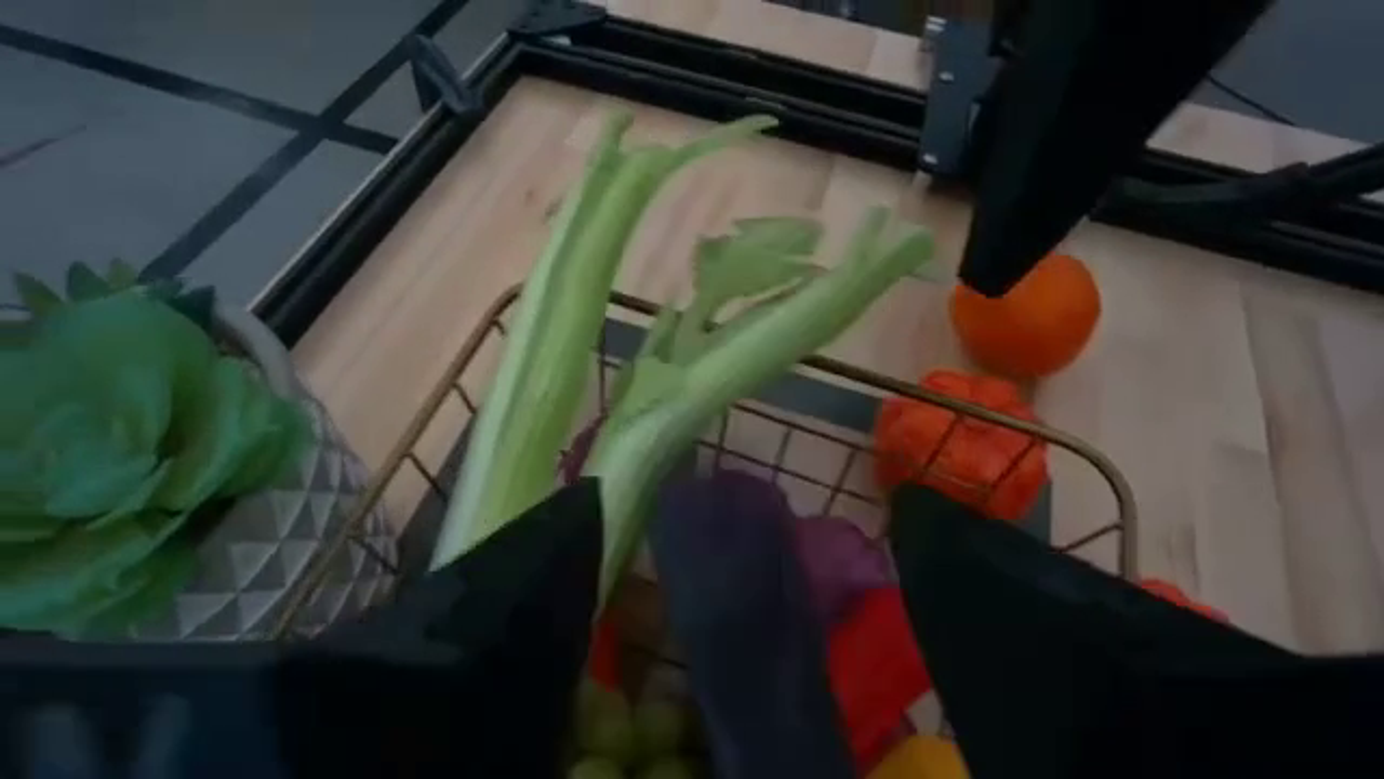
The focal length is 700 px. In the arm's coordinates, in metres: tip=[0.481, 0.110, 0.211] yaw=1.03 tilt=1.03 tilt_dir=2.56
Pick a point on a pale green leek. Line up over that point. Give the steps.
Pale green leek: at (541, 345)
Where the gripper would land: (701, 748)
Gap right in the picture ≈ -0.053 m
Gap up in the picture ≈ 0.093 m
Picture right, in the arm's axes = (cos(yaw), sin(yaw)) = (cos(1.03), sin(1.03)) = (0.515, 0.857)
Picture up, in the arm's axes = (-sin(yaw), cos(yaw)) = (-0.857, 0.515)
Move = gap right × picture right + gap up × picture up = -0.053 × (0.515, 0.857) + 0.093 × (-0.857, 0.515) = (-0.107, 0.002) m
New position = tip + move = (0.481, 0.110) + (-0.107, 0.002) = (0.374, 0.112) m
Length of the move = √((-0.107)² + 0.002²) = 0.107 m
Lined up already (within 0.02 m)? 0.107 ≥ 0.02, so no
